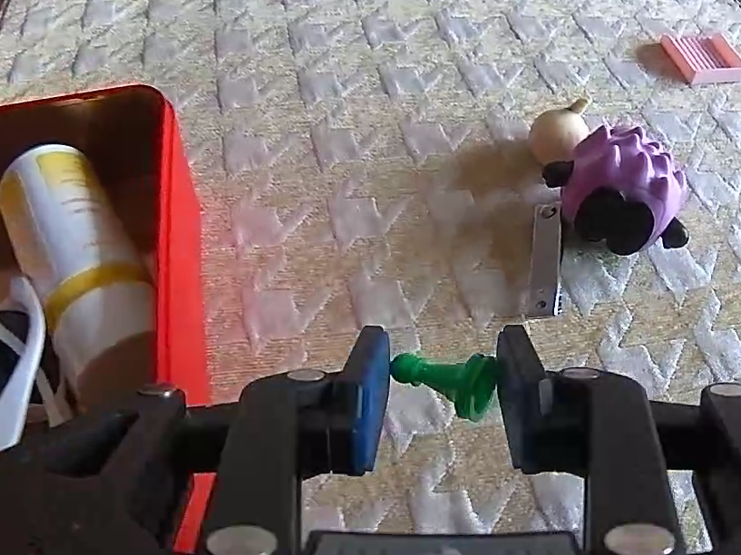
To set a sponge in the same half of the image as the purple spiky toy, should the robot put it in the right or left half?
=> Right.
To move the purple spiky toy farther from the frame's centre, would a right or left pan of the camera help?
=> Left.
